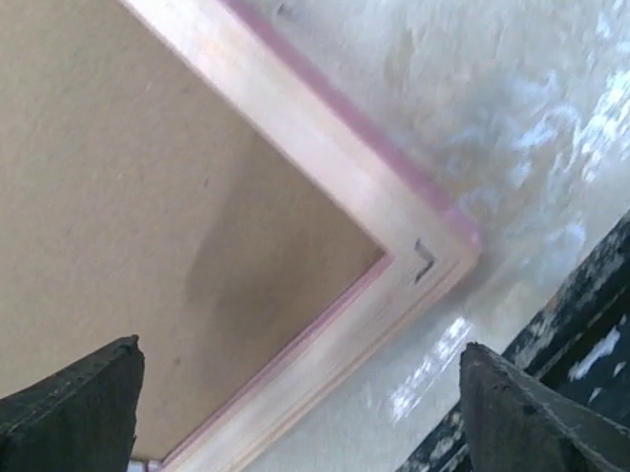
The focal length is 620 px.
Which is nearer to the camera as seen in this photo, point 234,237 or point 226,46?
point 226,46

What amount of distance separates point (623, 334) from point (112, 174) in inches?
5.62

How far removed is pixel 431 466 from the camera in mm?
187

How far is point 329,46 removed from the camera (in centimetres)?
15.1

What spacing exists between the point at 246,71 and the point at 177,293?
6.4 centimetres

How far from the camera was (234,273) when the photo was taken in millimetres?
164

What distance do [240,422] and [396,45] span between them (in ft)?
0.354

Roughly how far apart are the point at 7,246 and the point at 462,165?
0.126m

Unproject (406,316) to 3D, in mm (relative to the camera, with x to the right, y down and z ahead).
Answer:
(22, 20, 149)

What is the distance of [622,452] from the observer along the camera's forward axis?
81 mm

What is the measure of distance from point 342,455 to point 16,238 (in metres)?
0.114

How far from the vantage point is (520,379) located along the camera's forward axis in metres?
0.114

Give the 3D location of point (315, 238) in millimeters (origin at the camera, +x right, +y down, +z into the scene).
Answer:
(0, 1, 157)

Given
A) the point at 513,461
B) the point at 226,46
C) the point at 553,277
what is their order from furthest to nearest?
the point at 553,277 → the point at 226,46 → the point at 513,461

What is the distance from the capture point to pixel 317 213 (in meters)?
0.154

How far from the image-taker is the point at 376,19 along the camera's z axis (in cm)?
14.7

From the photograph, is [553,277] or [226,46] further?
[553,277]

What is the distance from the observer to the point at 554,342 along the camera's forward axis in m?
0.167

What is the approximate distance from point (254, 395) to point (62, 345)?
0.060 m

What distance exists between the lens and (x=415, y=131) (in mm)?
154

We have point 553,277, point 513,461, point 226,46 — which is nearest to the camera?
point 513,461

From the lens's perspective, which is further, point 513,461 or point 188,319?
point 188,319

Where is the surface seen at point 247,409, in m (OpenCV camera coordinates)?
(-0.018, 0.048, 0.168)
